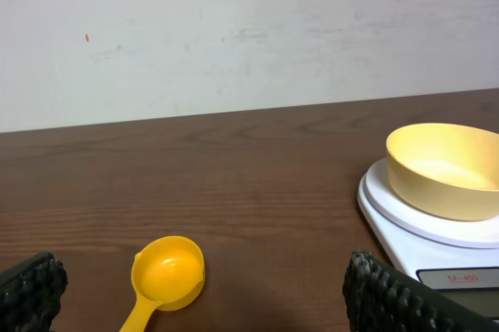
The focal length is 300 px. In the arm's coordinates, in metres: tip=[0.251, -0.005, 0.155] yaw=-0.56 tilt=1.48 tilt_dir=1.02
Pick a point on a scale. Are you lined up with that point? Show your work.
Scale: pixel (444, 250)
Going straight down, the gripper lands: below the picture
Error right in the picture ≈ 0.195 m
Error up in the picture ≈ 0.119 m
Picture right, in the arm's axes = (cos(yaw), sin(yaw)) = (cos(-0.56), sin(-0.56)) = (0.847, -0.531)
Picture up, in the arm's axes = (-sin(yaw), cos(yaw)) = (0.531, 0.847)
Move = error right * picture right + error up * picture up = 0.195 * (0.847, -0.531) + 0.119 * (0.531, 0.847) = (0.228, -0.003) m
New position = tip + move = (0.251, -0.005) + (0.228, -0.003) = (0.479, -0.008) m
Distance to move = sqrt(0.228^2 + (-0.003)^2) = 0.228 m
Lined up (within 0.02 m)? 0.228 >= 0.02, so no
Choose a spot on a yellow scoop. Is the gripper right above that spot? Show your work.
Yellow scoop: pixel (169, 264)
Going straight down, the gripper lands: below the picture
Error right in the picture ≈ -0.049 m
Error up in the picture ≈ 0.135 m
Picture right, in the arm's axes = (cos(yaw), sin(yaw)) = (cos(-0.56), sin(-0.56)) = (0.847, -0.531)
Picture up, in the arm's axes = (-sin(yaw), cos(yaw)) = (0.531, 0.847)
Move = error right * picture right + error up * picture up = -0.049 * (0.847, -0.531) + 0.135 * (0.531, 0.847) = (0.030, 0.140) m
New position = tip + move = (0.251, -0.005) + (0.030, 0.140) = (0.281, 0.135) m
Distance to move = sqrt(0.030^2 + 0.140^2) = 0.143 m
Lined up (within 0.02 m)? 0.143 >= 0.02, so no
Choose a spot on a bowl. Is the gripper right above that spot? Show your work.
Bowl: pixel (444, 155)
Going straight down, the gripper lands: below the picture
Error right in the picture ≈ 0.247 m
Error up in the picture ≈ 0.218 m
Picture right, in the arm's axes = (cos(yaw), sin(yaw)) = (cos(-0.56), sin(-0.56)) = (0.847, -0.531)
Picture up, in the arm's axes = (-sin(yaw), cos(yaw)) = (0.531, 0.847)
Move = error right * picture right + error up * picture up = 0.247 * (0.847, -0.531) + 0.218 * (0.531, 0.847) = (0.325, 0.053) m
New position = tip + move = (0.251, -0.005) + (0.325, 0.053) = (0.576, 0.048) m
Distance to move = sqrt(0.325^2 + 0.053^2) = 0.329 m
Lined up (within 0.02 m)? 0.329 >= 0.02, so no
